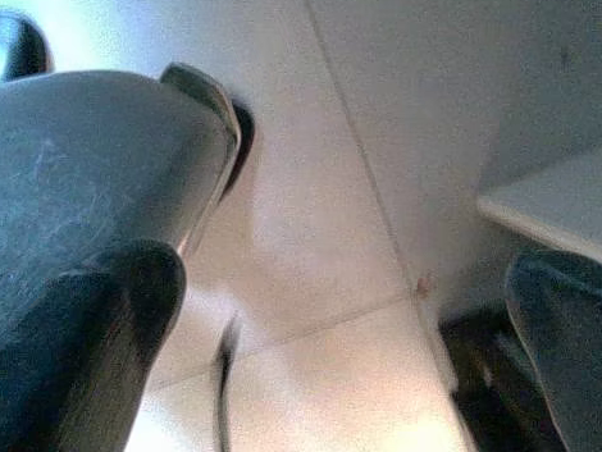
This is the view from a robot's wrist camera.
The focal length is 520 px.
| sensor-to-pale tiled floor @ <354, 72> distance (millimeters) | 579 |
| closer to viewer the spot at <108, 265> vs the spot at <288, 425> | spot at <108, 265> |
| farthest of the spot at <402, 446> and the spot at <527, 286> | spot at <402, 446> |
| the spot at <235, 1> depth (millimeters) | 559 |
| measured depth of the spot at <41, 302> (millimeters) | 69 |
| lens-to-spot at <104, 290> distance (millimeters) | 73 |
